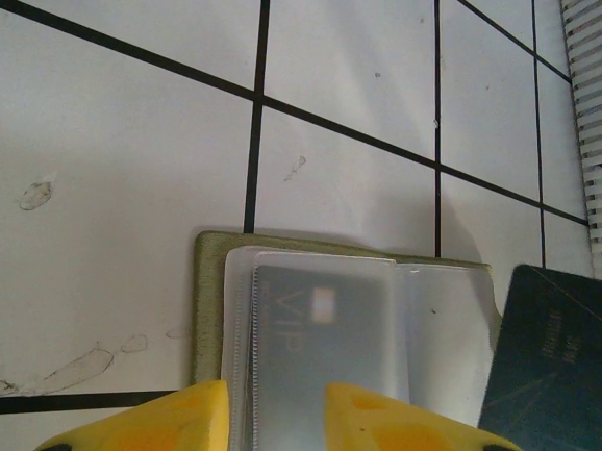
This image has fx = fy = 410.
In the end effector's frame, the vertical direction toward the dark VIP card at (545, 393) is down.
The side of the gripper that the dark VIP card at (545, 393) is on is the right.
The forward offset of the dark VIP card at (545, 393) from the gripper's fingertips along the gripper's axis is 30 mm.
